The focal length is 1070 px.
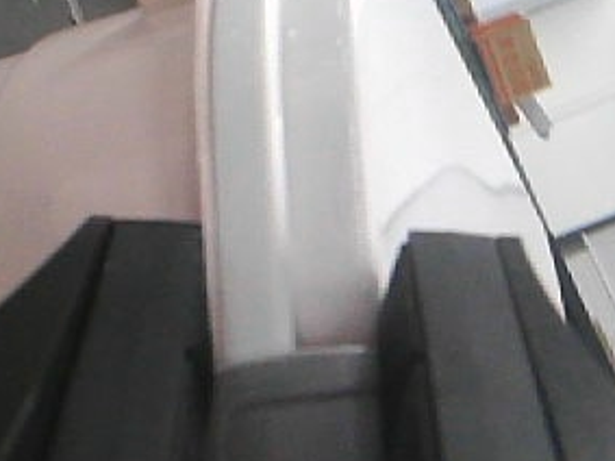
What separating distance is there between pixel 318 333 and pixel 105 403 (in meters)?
0.026

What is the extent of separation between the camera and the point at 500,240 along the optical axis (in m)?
0.113

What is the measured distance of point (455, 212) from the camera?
0.184 m

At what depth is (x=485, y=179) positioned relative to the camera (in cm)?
20.7

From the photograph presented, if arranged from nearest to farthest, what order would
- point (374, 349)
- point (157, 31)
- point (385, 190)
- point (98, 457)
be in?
point (98, 457), point (374, 349), point (385, 190), point (157, 31)

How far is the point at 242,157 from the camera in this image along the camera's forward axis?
117mm

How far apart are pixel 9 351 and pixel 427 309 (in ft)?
0.119

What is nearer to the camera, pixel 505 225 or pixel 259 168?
pixel 259 168

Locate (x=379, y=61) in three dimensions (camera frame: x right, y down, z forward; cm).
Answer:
(1.0, -2.4, 15.4)

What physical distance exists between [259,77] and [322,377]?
3.6 cm

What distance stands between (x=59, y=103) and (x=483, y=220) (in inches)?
3.13

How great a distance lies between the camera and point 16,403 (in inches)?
3.25

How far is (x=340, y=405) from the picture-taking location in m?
0.104

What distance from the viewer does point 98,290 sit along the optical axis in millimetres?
102

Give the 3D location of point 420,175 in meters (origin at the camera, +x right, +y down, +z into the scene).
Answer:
(0.018, -0.009, 0.170)

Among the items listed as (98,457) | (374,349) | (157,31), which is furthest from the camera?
(157,31)

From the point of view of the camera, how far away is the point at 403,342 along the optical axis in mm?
99

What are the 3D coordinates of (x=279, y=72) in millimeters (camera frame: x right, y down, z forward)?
(-3, -18, 123)

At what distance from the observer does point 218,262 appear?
0.360 feet

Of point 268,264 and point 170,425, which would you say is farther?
point 268,264

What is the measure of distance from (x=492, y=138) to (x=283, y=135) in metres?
0.112
